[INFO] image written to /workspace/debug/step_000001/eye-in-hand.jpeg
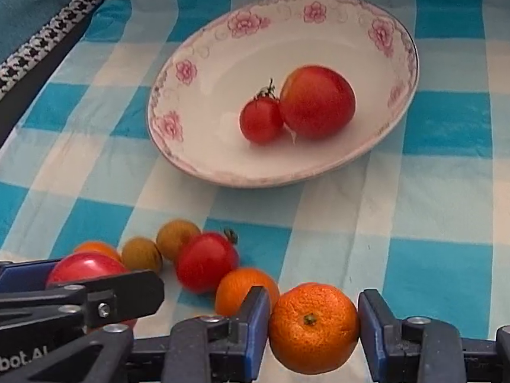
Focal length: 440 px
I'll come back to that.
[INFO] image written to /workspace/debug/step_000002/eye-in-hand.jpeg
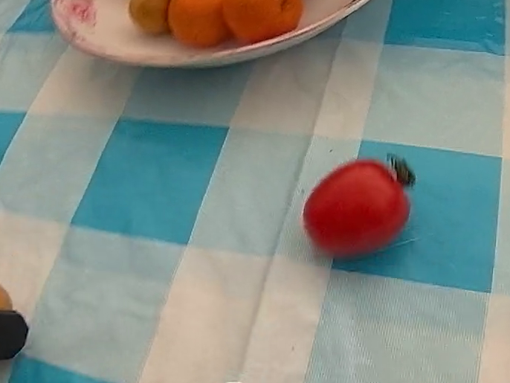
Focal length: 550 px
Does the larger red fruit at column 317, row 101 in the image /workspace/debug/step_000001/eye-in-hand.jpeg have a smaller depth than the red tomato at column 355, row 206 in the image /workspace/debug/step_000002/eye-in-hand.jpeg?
no
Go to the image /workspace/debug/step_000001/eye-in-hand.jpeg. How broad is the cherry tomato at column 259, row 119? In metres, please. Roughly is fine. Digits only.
0.03
